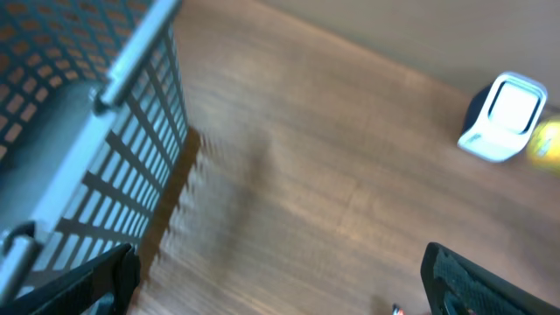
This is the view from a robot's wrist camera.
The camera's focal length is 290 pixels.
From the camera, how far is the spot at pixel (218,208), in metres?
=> 0.446 m
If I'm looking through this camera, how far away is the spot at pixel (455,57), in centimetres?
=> 54.2 cm
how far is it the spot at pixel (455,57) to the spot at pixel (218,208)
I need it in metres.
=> 0.523 m
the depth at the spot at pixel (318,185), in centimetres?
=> 47.5 cm
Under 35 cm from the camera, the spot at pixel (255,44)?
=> no
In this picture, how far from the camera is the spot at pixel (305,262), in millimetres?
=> 428 mm
